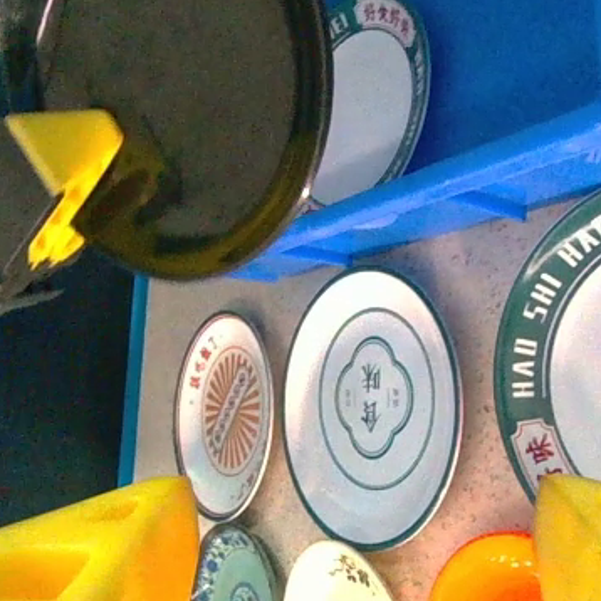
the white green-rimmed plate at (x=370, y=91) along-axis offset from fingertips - 41.1 centimeters
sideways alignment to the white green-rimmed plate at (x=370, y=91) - 0.8 centimeters right
